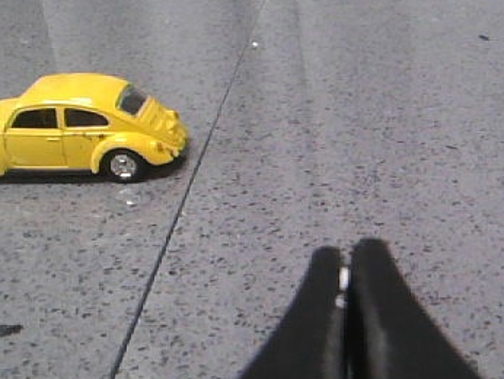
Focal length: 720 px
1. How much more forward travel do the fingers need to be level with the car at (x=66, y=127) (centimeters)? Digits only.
19.6
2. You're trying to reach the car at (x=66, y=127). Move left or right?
left
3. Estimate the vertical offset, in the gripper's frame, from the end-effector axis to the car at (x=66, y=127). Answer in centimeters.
down: 5.2
